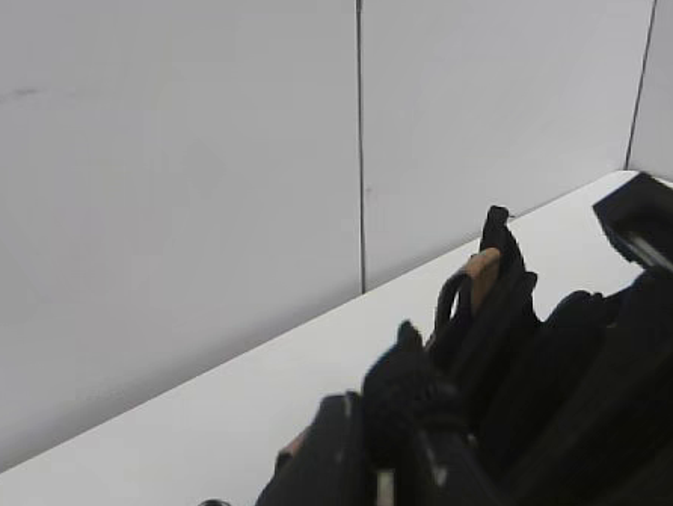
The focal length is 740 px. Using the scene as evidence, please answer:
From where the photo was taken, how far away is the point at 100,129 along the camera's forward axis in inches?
17.71

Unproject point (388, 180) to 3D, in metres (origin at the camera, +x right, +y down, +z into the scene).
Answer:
(0.044, -0.061, 0.625)

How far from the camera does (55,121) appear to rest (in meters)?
0.43

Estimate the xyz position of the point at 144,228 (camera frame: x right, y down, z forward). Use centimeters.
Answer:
(-12.6, -1.6, 49.4)

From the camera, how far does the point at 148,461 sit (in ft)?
1.56

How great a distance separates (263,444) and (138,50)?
0.842ft

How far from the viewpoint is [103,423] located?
50.9cm

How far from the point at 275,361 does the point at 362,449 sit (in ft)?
1.53

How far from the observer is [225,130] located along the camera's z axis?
506mm

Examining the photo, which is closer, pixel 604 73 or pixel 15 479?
pixel 15 479

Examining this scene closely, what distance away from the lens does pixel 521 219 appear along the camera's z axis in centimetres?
74.5

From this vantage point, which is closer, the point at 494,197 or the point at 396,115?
the point at 396,115

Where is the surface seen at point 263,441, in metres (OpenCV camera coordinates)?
(-0.048, 0.123, 0.487)

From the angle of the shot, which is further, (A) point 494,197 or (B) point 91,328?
(A) point 494,197

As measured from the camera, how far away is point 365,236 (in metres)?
0.64

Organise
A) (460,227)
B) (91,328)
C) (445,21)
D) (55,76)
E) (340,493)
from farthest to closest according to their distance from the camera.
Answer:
1. (460,227)
2. (445,21)
3. (91,328)
4. (55,76)
5. (340,493)

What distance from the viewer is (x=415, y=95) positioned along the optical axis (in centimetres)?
60.8

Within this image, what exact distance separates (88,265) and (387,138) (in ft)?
0.84

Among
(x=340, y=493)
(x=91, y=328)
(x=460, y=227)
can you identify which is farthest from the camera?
(x=460, y=227)

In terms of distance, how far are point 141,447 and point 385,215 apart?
27.6 cm

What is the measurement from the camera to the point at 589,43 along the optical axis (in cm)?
73.4

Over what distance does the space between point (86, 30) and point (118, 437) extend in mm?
256

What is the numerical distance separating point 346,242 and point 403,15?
186 mm
